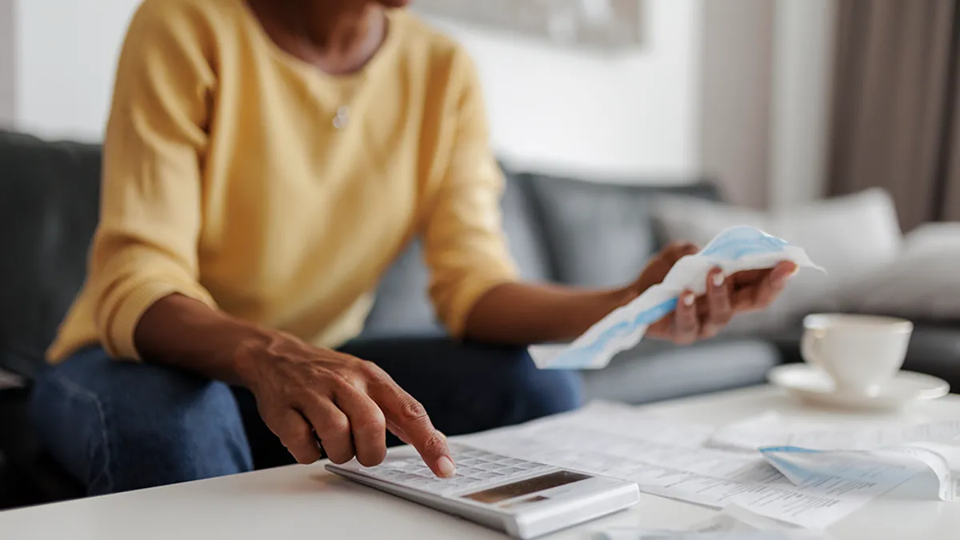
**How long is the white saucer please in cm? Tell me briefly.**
Probably 14.3 centimetres.

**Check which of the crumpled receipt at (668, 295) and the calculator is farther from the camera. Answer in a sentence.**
The crumpled receipt is deeper.

